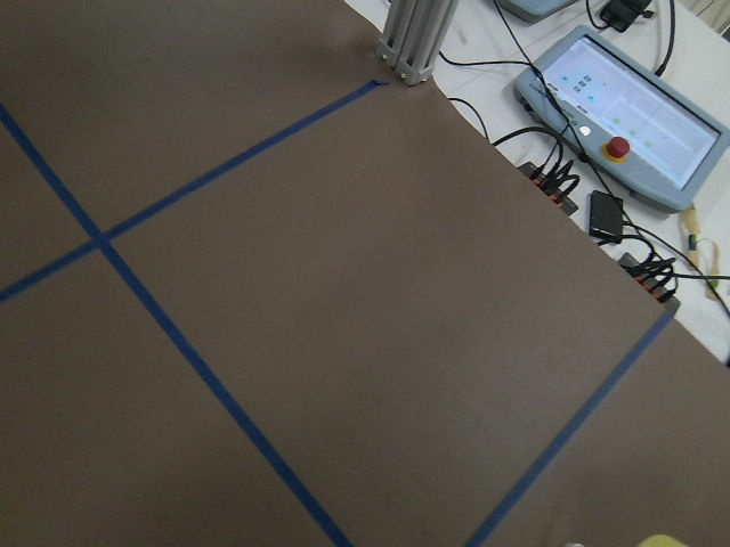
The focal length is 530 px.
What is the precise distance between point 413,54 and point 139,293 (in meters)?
0.378

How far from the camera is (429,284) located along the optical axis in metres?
0.512

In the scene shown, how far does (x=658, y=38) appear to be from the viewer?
932mm

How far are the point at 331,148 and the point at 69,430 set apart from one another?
35.1cm

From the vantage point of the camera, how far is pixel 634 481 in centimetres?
46.9

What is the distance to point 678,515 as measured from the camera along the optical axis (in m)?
0.463

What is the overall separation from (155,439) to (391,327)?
216 millimetres

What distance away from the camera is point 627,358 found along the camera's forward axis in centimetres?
52.2

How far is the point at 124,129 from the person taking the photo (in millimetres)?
517

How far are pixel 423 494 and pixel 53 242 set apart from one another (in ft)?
1.247

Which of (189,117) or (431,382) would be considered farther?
(189,117)

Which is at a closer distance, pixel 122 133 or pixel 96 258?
pixel 96 258

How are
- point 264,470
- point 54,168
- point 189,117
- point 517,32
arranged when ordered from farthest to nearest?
point 517,32 → point 189,117 → point 54,168 → point 264,470

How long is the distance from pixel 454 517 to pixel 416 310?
17.9 cm

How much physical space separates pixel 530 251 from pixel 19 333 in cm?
47.3

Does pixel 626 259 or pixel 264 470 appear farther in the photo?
pixel 626 259

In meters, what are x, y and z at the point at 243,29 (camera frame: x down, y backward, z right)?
(-0.279, -0.605, -0.141)

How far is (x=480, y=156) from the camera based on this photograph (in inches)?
23.36

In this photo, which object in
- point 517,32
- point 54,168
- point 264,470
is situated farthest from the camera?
point 517,32

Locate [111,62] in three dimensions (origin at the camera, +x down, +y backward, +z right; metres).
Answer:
(-0.219, -0.549, -0.266)

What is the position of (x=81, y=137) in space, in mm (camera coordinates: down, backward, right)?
(-129, -504, -273)

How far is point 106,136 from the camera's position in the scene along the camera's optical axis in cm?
51.0

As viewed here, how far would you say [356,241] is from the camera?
0.516 metres
